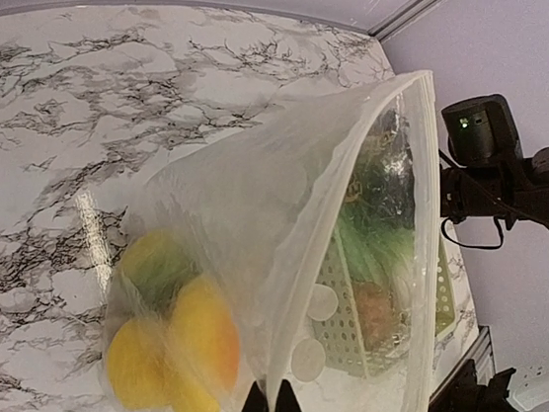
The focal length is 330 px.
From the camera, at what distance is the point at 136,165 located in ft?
1.046

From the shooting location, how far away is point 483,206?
297mm

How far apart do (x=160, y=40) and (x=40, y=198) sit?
243 millimetres

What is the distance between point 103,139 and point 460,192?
374 millimetres

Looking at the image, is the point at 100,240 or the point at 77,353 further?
the point at 100,240

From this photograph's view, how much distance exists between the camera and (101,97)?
1.030 feet

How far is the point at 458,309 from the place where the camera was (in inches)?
22.64

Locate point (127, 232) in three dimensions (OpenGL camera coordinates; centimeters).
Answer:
(-14.0, -2.5, -29.8)

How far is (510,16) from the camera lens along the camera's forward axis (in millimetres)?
461

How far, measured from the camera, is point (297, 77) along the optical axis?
483 millimetres

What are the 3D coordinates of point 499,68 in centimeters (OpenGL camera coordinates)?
(43.7, 27.1, -51.3)

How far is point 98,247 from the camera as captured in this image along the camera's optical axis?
278mm

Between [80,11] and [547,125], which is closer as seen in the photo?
[80,11]

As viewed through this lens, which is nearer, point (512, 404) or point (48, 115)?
point (48, 115)

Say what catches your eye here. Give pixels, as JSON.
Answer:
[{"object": "zipper", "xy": [425, 253]}, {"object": "zip-top bag", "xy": [273, 204]}, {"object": "yellow lemon", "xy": [134, 364]}]

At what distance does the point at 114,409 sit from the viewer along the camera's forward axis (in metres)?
0.241

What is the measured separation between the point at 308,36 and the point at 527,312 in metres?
0.710

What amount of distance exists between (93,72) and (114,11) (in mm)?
107
